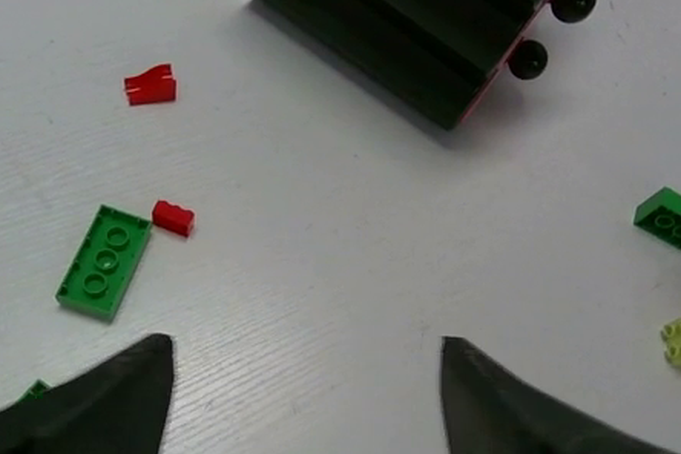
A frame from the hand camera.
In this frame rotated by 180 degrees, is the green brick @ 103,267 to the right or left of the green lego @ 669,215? right
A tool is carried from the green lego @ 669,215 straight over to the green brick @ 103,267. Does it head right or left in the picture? left
